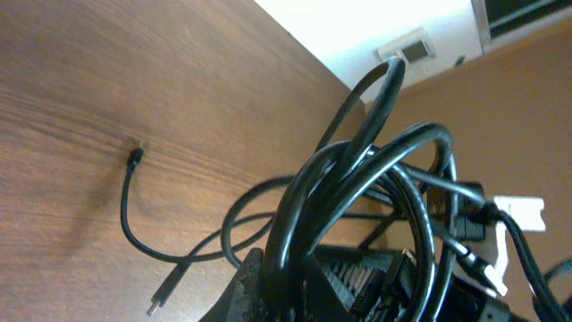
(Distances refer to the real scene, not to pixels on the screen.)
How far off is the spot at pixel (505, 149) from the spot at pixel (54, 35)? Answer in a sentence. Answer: The distance from the spot at pixel (54, 35) to the spot at pixel (505, 149) is 941 millimetres.
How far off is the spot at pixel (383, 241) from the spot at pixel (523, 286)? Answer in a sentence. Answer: The distance from the spot at pixel (523, 286) to the spot at pixel (383, 241) is 327 millimetres.
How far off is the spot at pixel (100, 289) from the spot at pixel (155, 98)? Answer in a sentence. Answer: The distance from the spot at pixel (155, 98) to the spot at pixel (100, 289) is 221 millimetres.
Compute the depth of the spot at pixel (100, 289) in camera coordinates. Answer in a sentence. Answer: From where the picture was taken, the spot at pixel (100, 289) is about 267 millimetres away.
